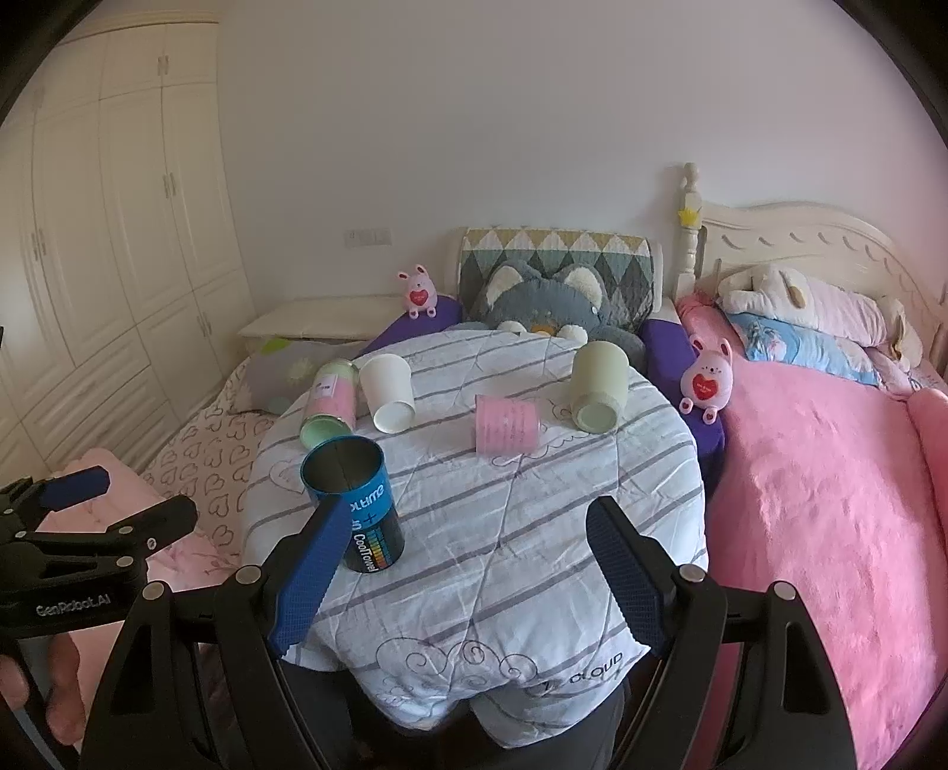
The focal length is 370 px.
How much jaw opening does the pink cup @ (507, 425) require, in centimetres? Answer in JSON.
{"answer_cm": 6.6}
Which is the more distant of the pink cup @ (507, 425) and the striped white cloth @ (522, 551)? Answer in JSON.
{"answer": "pink cup"}
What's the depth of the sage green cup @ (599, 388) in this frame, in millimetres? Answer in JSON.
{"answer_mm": 390}
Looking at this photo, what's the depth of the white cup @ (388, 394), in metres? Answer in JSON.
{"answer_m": 0.425}
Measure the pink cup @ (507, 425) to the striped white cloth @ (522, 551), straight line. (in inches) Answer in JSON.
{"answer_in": 5.1}
